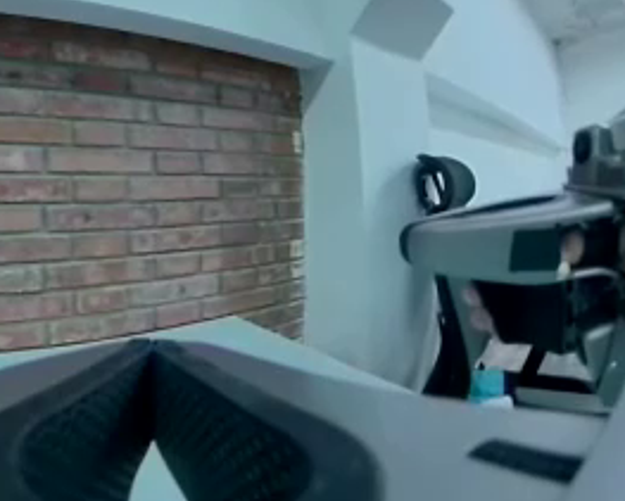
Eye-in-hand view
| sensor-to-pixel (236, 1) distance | 25.8 inches. |
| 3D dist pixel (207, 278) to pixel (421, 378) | 33.2 inches. |
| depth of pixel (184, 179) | 29.8 inches. |
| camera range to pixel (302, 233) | 42.2 inches. |
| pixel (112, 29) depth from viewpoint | 22.5 inches. |
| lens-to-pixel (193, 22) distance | 23.0 inches. |
